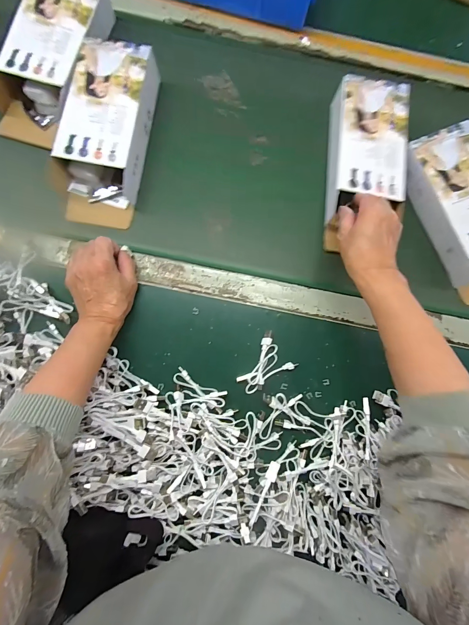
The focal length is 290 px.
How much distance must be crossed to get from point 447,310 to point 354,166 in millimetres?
311

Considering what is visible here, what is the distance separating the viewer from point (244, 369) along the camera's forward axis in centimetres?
39.9

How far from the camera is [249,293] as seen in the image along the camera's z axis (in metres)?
0.420

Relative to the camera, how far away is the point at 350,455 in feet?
1.232

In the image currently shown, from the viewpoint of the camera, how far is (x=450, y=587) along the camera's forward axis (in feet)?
0.664

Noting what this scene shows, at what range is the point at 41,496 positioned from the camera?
0.748 ft

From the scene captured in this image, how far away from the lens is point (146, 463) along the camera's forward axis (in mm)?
356

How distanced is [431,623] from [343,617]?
63mm

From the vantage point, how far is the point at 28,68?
394mm

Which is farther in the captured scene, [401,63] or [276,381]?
[401,63]

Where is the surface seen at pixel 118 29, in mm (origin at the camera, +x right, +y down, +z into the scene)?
(-173, -425, 432)

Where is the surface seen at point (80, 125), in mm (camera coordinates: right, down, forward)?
(-209, -254, 390)

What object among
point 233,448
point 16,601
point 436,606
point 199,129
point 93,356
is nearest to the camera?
point 16,601

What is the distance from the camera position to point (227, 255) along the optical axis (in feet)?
1.424

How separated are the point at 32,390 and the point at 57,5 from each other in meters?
0.534

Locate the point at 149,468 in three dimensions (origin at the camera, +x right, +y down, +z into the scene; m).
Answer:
(-0.105, 0.192, 0.354)

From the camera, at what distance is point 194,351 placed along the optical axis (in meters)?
0.398

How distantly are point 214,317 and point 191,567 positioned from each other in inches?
10.72

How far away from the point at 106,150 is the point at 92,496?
437 millimetres

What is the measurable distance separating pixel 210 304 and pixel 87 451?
0.235 metres

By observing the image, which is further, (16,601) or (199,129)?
(199,129)

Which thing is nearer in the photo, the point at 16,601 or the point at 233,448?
the point at 16,601

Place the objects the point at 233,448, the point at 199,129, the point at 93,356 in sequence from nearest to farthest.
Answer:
the point at 93,356 < the point at 233,448 < the point at 199,129
